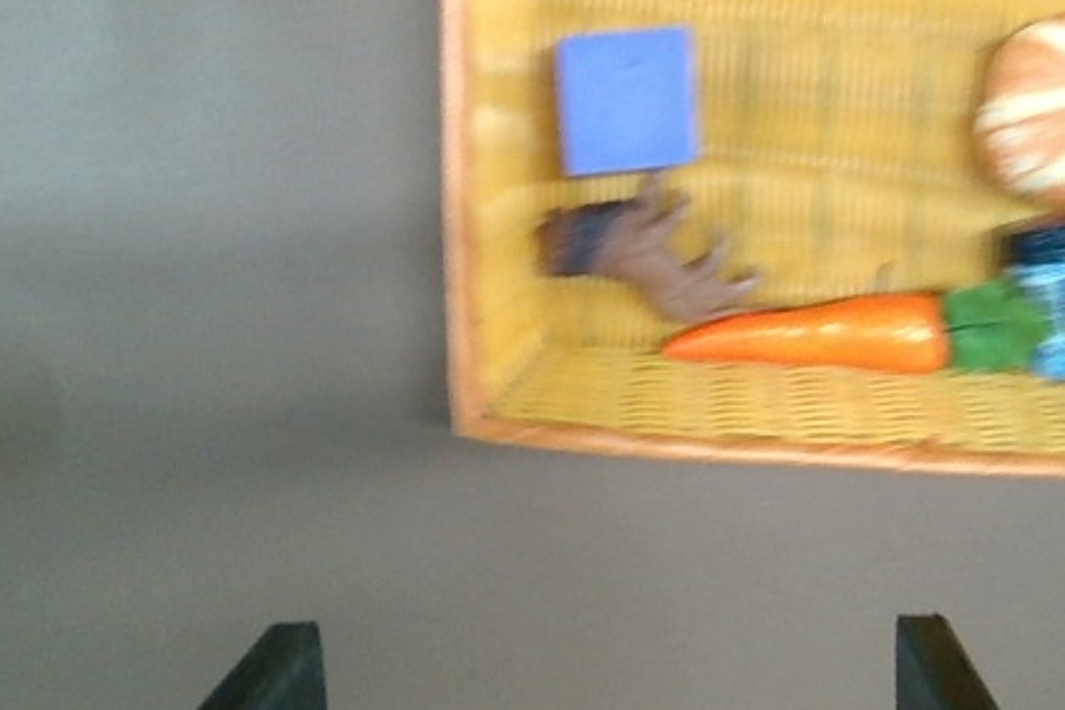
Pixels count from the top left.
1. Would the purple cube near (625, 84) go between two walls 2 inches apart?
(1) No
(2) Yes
(1)
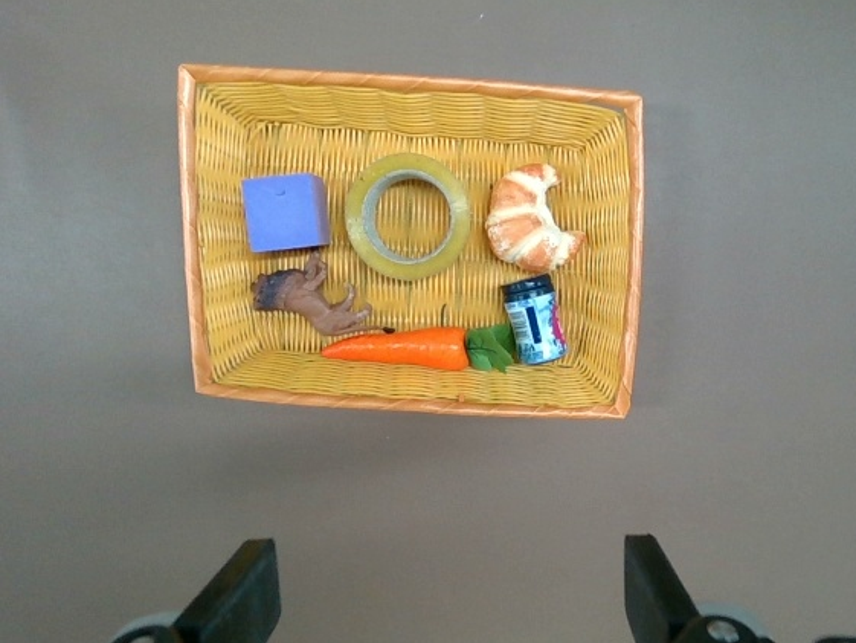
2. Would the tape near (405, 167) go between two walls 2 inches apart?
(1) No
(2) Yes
(1)
